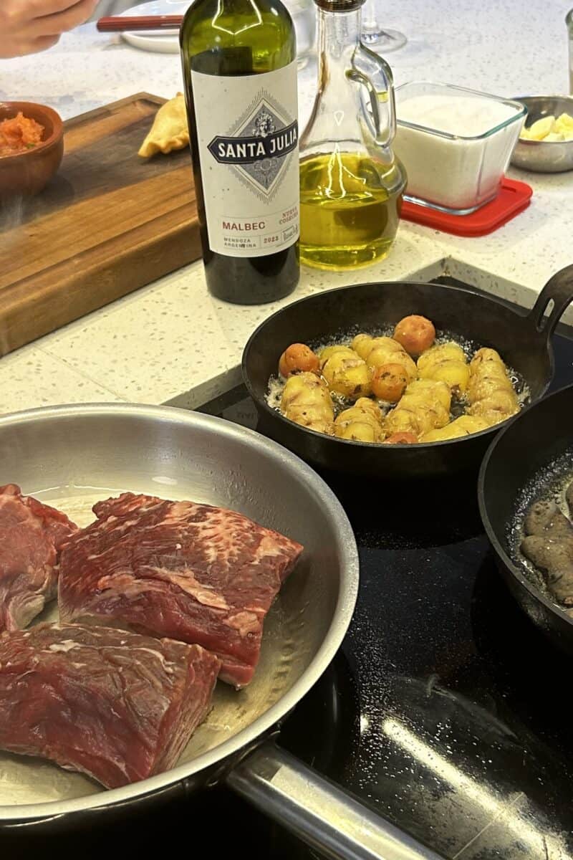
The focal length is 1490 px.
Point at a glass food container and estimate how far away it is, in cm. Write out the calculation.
Pixel: (455, 143)
Edge pixels: (437, 83), (473, 211)
Size in pixels = sqrt((473 - 437)**2 + (211 - 83)**2) = 133 px
True size ~ 10.3 cm
Depth = focal length * true size / size in pixels = 1490 * 10.3 / 133 = 115.4 cm
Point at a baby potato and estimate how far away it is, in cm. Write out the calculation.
Pixel: (456, 429)
Edge pixels: (420, 439), (486, 421)
Size in pixels = sqrt((486 - 420)**2 + (439 - 421)**2) = 68 px
True size ~ 4.3 cm
Depth = focal length * true size / size in pixels = 1490 * 4.3 / 68 = 94.2 cm
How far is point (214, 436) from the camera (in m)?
0.919
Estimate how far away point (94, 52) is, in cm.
154.0
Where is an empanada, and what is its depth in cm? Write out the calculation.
Pixel: (167, 129)
Edge pixels: (150, 158), (184, 98)
Size in pixels = sqrt((184 - 150)**2 + (158 - 98)**2) = 69 px
True size ~ 5.6 cm
Depth = focal length * true size / size in pixels = 1490 * 5.6 / 69 = 120.9 cm
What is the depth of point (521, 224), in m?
1.174
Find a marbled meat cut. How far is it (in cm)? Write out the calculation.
Pixel: (177, 575)
Edge pixels: (61, 553), (275, 594)
Size in pixels = sqrt((275 - 61)**2 + (594 - 553)**2) = 218 px
True size ~ 12.1 cm
Depth = focal length * true size / size in pixels = 1490 * 12.1 / 218 = 82.7 cm
